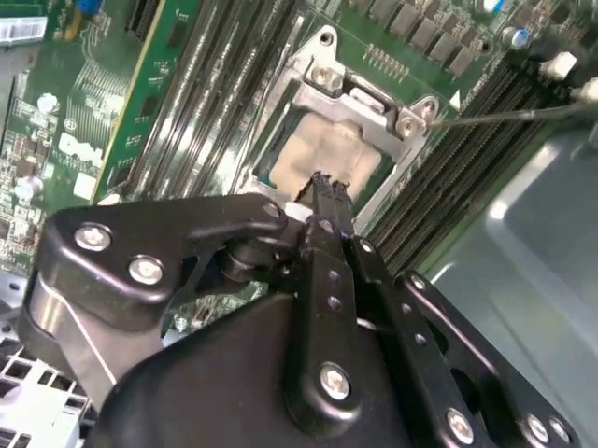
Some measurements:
> Find the depth of point x=92, y=371. (in mm) No need to be exact.
61 mm
> Let me know the depth of the cpu cover located at x=366, y=102. (in mm) No need to be exact.
161 mm
> Camera distance of point x=55, y=91? (in mm) No need to be exact.
159 mm
> In this image, which is closer: point x=30, y=105 or point x=415, y=357?
point x=415, y=357
> Is point x=243, y=326 farther from the camera than point x=542, y=155, or is it the other way around?
point x=542, y=155
> What is the distance between the cpu cover located at x=366, y=102 and point x=243, y=326, measured point to point? (in mm) No need to be exact.
122 mm
